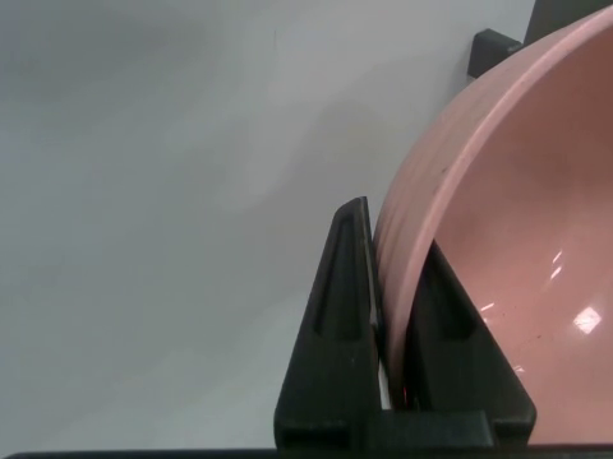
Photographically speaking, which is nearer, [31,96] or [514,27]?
[31,96]

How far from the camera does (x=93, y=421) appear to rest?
0.213m

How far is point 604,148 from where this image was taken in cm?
14.2

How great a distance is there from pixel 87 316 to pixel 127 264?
0.027m

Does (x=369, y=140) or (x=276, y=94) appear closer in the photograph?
(x=276, y=94)

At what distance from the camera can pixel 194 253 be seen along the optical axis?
18.6 cm

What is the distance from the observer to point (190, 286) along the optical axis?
19.6 centimetres

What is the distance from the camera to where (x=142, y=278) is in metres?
0.176

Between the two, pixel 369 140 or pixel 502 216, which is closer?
pixel 502 216

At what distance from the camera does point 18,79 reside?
11.3 cm

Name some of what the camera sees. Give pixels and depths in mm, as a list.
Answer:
- pale pink round bowl (577, 255): 158 mm

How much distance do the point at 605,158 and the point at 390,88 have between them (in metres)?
0.097

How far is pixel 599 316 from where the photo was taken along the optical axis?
154mm

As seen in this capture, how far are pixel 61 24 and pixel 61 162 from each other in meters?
0.038

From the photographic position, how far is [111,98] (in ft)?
0.419

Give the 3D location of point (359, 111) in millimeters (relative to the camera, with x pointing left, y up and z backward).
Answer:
(-24, 54, -193)

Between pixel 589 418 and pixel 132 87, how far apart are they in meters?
0.190

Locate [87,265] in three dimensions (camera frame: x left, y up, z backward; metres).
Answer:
(0.079, -0.013, -0.157)
